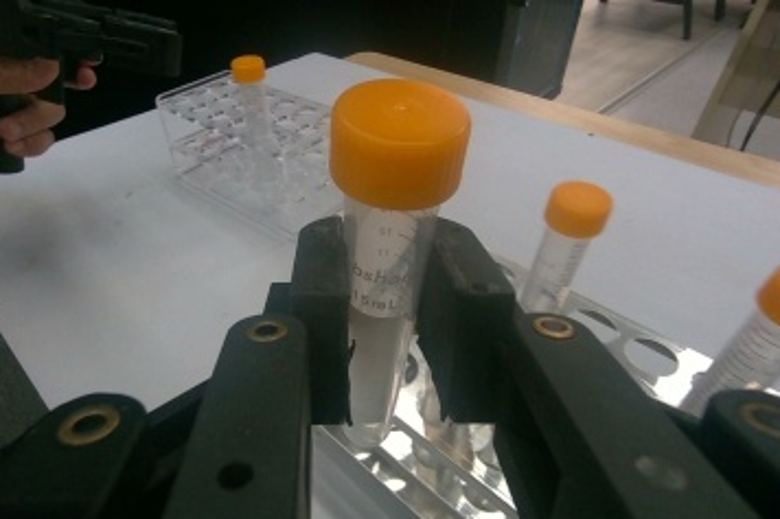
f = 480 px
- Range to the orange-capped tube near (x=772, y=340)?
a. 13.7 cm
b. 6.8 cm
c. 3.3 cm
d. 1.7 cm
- a.
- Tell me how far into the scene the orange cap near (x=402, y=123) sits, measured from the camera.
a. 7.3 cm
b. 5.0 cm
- a.
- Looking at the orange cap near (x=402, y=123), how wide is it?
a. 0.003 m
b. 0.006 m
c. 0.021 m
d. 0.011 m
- c.
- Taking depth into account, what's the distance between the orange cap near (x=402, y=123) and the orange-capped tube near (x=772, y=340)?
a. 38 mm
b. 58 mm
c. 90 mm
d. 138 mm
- d.
